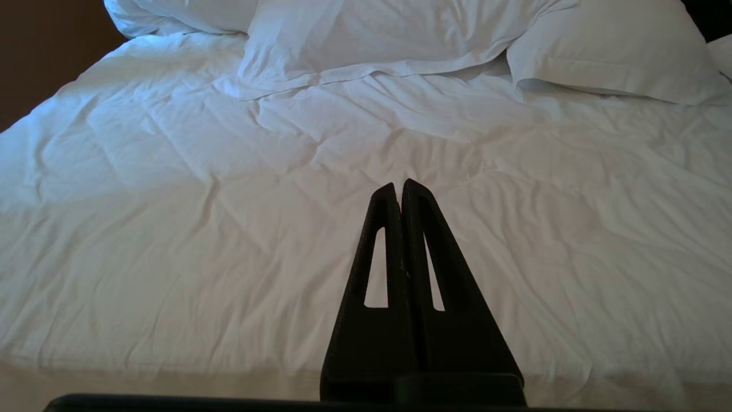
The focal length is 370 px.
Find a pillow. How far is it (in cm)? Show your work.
Location: (613, 46)
Opposite edges: (523, 35), (709, 55)
Size in the image = sqrt((709 - 523)^2 + (55 - 35)^2) = 187 px
Real size: about 38.2 cm
Depth = focal length * real size / size in the image = 370 * 38.2 / 187 = 75.6 cm
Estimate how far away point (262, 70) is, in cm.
86.1
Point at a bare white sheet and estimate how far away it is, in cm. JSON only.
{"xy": [184, 192], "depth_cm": 59.3}
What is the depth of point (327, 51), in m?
0.85
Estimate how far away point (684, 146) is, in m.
0.65
